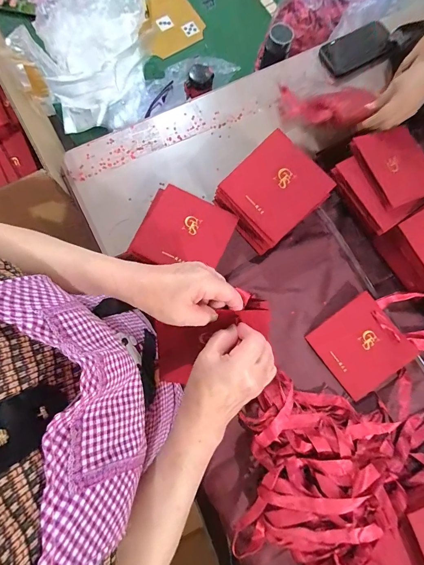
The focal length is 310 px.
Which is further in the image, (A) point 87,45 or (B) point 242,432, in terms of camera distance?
(A) point 87,45

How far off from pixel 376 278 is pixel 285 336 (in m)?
0.212

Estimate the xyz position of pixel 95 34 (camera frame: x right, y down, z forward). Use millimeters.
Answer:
(-324, -690, 849)

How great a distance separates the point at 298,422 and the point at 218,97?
25.47 inches

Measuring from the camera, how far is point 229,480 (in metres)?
0.500

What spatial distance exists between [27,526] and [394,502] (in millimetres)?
500

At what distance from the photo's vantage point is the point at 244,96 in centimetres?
63.8

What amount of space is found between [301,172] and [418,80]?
0.245 metres

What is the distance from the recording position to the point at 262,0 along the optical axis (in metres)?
0.981

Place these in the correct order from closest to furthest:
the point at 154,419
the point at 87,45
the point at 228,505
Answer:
the point at 154,419
the point at 228,505
the point at 87,45

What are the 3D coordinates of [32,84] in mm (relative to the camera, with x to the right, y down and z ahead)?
(-416, -460, 708)

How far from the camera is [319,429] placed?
0.494 meters

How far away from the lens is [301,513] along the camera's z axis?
444 millimetres

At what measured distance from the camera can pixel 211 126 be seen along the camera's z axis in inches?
24.68

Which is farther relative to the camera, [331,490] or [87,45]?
[87,45]

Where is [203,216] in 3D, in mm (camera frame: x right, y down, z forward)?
(-15, -117, 537)

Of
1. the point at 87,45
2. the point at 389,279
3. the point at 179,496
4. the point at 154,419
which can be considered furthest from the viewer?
the point at 87,45

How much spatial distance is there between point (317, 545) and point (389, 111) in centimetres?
69.2

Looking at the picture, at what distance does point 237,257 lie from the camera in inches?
22.67

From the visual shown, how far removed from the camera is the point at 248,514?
0.485 metres

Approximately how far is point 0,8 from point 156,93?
0.593 meters

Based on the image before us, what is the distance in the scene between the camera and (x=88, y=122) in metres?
0.880

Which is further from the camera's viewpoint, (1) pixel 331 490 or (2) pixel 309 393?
(2) pixel 309 393
